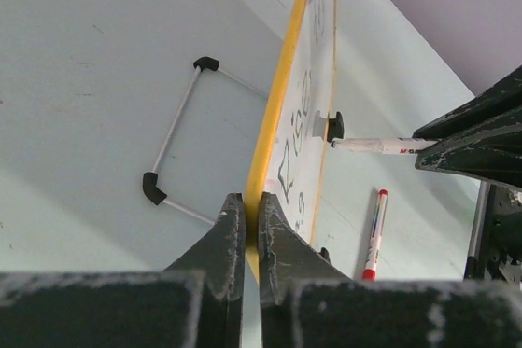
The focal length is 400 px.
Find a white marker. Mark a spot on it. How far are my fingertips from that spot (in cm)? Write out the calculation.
Where the fingertips would meet: at (255, 204), depth ≈ 14.9 cm
White marker: at (395, 146), depth ≈ 24.3 cm
Ahead = object depth - fingertip depth = 24.3 - 14.9 = 9.4 cm
Right of the fingertips ≈ 8.4 cm
Down from the fingertips ≈ -2.2 cm
Distance = sqrt(ahead^2 + right^2 + down^2) = sqrt(9.4^2 + 8.4^2 + (-2.2)^2) = 12.8 cm
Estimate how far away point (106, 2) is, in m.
0.36
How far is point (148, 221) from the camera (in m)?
0.30
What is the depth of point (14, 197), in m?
0.26
